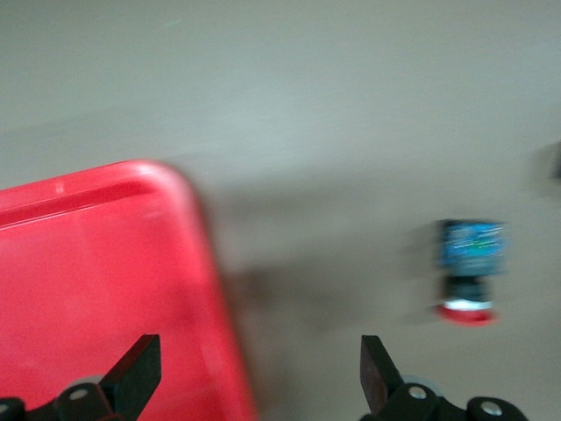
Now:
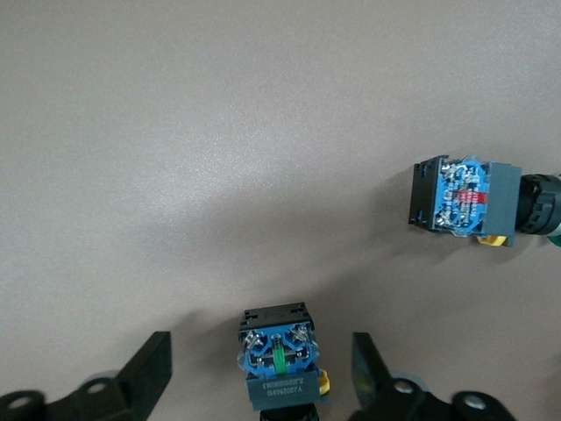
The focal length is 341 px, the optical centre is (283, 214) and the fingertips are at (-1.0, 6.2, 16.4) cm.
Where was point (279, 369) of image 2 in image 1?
[474, 252]
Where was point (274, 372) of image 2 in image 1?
[471, 253]
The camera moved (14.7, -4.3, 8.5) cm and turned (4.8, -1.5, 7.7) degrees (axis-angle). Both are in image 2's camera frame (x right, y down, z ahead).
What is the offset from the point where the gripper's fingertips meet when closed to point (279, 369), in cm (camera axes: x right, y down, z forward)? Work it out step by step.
In image 1: (474, 252)
Lens distortion: small
Without the rotation = (474, 252) rotated by (-4.8, 1.5, -7.7) degrees = (493, 255)
Parallax in x = 493 − 279 = 214 px
Pixels from centre = 493 − 283 = 210 px
Depth = (focal length × move right − pixels from centre × move ahead) ÷ parallax = (341 × 14.7 − 210 × 8.5) ÷ 214 = (5012.7 − 1785) ÷ 214 = 3227.7 ÷ 214 = 15.1 cm
Right of the camera = (x − centre x) × depth ÷ focal length = (279 − 283) × 15.1 ÷ 341 = -0.2 cm
Down from the camera = (y − centre y) × depth ÷ focal length = (369 − 214) × 15.1 ÷ 341 = 6.9 cm
Offset = (right, down, depth) − fingertips = (-0.2, 6.9, 15.1) − (-1.0, 6.2, 16.4) = (0.8, 0.7, -1.3) cm
Between the fingers? yes
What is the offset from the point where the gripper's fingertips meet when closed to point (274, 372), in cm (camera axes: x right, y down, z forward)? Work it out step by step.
In image 1: (471, 253)
Lens distortion: small
Without the rotation = (471, 253) rotated by (-4.8, 1.5, -7.7) degrees = (490, 256)
Parallax in x = 490 − 274 = 216 px
Pixels from centre = 490 − 283 = 207 px
Depth = (focal length × move right − pixels from centre × move ahead) ÷ parallax = (341 × 14.7 − 207 × 8.5) ÷ 216 = (5012.7 − 1759.5) ÷ 216 = 3253.2 ÷ 216 = 15.1 cm
Right of the camera = (x − centre x) × depth ÷ focal length = (274 − 283) × 15.1 ÷ 341 = -0.4 cm
Down from the camera = (y − centre y) × depth ÷ focal length = (372 − 214) × 15.1 ÷ 341 = 7.0 cm
Offset = (right, down, depth) − fingertips = (-0.4, 7.0, 15.1) − (-1.0, 6.2, 16.4) = (0.6, 0.8, -1.3) cm
Between the fingers? yes
